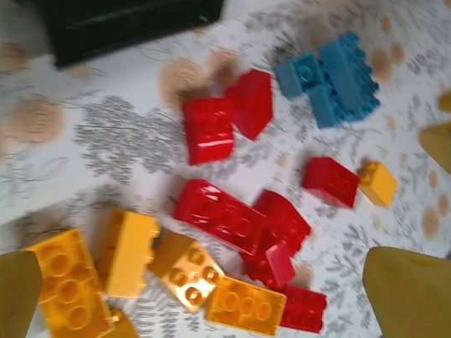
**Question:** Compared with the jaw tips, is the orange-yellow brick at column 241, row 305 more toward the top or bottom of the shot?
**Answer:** Bottom

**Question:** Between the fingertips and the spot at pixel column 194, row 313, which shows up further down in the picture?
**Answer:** The spot at pixel column 194, row 313

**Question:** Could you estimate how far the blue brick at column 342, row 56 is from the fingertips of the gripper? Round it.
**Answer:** Roughly 25 centimeters

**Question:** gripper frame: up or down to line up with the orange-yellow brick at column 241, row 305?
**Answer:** Down

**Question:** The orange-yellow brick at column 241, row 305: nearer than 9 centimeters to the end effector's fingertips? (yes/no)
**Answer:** No

